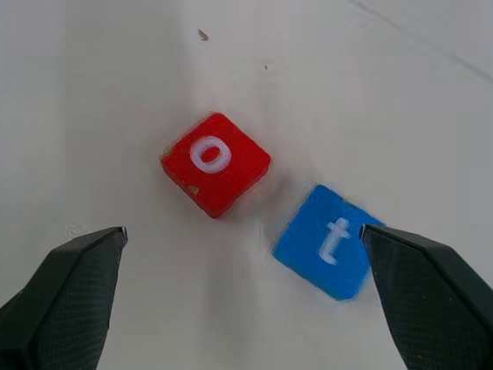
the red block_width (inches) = 1.4
